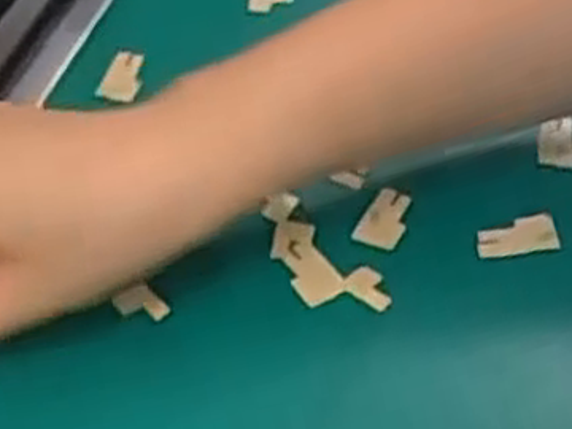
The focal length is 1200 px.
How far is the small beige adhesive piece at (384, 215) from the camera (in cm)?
42.1
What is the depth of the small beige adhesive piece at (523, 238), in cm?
41.4
